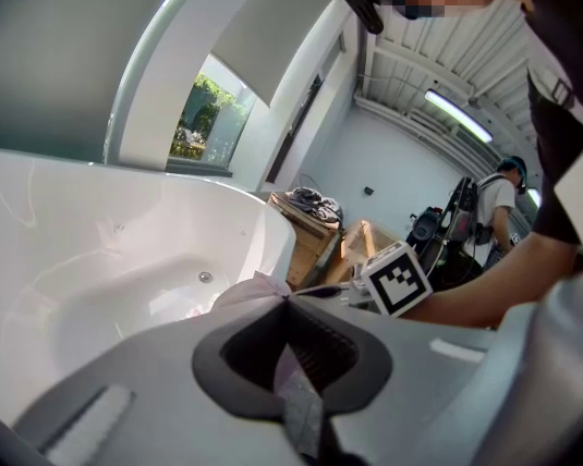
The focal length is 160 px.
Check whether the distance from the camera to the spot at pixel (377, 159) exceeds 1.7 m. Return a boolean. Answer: True
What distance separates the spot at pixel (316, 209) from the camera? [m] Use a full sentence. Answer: The range from the camera to the spot at pixel (316, 209) is 1.10 m.
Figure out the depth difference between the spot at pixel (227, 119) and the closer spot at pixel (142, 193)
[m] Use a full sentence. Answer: The difference in camera distance, the spot at pixel (227, 119) minus the spot at pixel (142, 193), is 0.60 m.
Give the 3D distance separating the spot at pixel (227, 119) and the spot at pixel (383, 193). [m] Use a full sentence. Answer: The distance separating the spot at pixel (227, 119) and the spot at pixel (383, 193) is roughly 3.05 m.
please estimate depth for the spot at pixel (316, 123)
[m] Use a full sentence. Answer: From the viewpoint of this photo, the spot at pixel (316, 123) is 1.77 m away.
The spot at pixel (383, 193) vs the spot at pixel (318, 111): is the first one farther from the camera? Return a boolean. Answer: True
